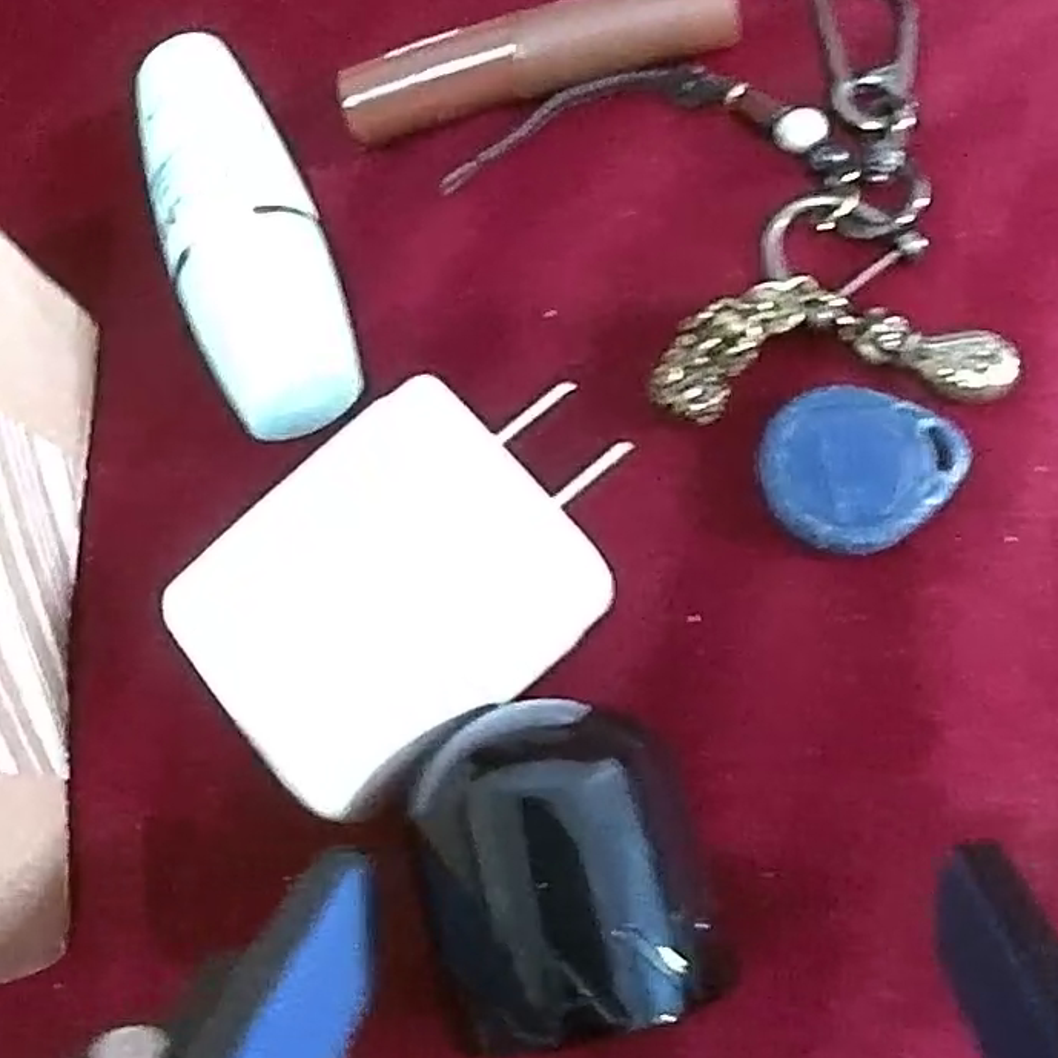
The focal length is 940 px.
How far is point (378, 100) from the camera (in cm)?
14.4
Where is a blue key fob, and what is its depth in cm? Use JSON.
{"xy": [859, 467], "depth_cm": 14.3}
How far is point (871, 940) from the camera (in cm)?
13.5
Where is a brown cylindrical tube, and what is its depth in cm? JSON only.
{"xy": [510, 59], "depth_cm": 14.6}
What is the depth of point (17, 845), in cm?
11.3
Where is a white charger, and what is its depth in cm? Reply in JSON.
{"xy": [398, 591], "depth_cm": 12.0}
